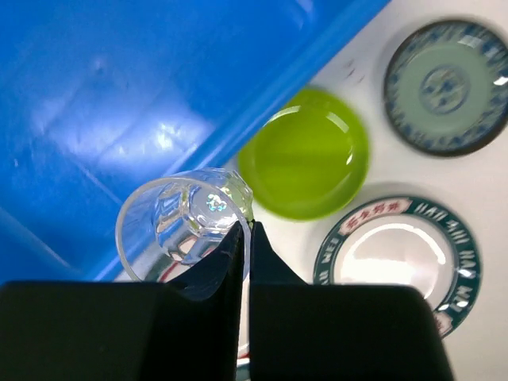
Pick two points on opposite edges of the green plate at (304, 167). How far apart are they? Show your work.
Physical span ≈ 14.8 cm
Edge pixels: (266, 207), (354, 113)
Span in pixels = √((354 − 266)² + (207 − 113)²) = 129 px
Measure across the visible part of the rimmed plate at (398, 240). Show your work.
Physical span ≈ 19.1 cm
Edge pixels: (335, 225), (478, 286)
Span in pixels = √((478 − 335)² + (286 − 225)²) = 155 px
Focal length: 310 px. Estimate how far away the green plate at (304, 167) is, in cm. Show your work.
Distance = focal length × physical span / span in pixels = 310 × 14.8 / 129 = 35.6 cm
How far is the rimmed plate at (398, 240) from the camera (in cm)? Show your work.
Distance = focal length × physical span / span in pixels = 310 × 19.1 / 155 = 38.2 cm
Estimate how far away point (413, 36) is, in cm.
33.8
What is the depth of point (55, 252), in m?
0.386
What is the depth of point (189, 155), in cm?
36.5
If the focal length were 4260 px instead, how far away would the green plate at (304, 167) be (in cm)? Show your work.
Distance = focal length × physical span / span in pixels = 4260 × 14.8 / 129 = 488.7 cm
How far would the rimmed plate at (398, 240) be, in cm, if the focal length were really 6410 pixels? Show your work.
Distance = focal length × physical span / span in pixels = 6410 × 19.1 / 155 = 789.9 cm
